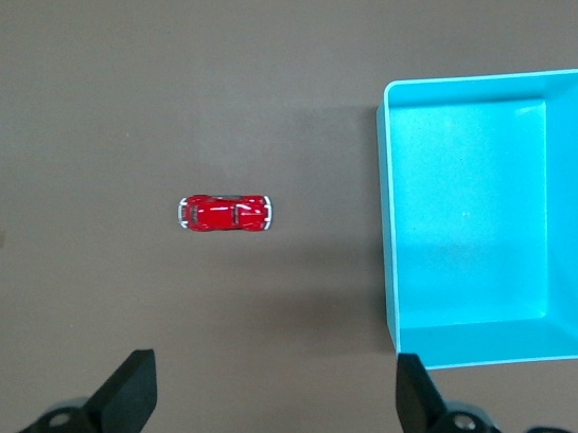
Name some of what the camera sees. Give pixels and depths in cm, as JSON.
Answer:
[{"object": "toy", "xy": [226, 213], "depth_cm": 52.0}]

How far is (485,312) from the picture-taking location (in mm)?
543

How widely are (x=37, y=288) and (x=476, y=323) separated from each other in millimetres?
597

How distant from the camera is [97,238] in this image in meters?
0.558

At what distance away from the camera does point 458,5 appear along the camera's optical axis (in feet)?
1.670

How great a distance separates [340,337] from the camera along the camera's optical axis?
0.557 m

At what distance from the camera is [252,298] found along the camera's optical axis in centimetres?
55.7

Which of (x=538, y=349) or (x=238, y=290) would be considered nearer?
(x=538, y=349)

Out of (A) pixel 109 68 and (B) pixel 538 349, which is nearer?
(B) pixel 538 349

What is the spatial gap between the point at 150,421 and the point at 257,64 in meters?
0.511

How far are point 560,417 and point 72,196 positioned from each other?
0.735 metres

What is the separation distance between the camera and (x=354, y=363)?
560 mm

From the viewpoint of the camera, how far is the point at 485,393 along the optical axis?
0.556m

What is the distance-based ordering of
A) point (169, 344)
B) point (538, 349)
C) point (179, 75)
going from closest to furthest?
1. point (538, 349)
2. point (179, 75)
3. point (169, 344)

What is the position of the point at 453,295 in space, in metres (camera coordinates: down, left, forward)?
(0.107, -0.222, 0.543)

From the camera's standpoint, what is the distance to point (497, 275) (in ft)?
1.765

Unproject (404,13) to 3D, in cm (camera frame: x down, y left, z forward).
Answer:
(-26.0, -14.8, 51.3)

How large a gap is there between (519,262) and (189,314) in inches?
17.74
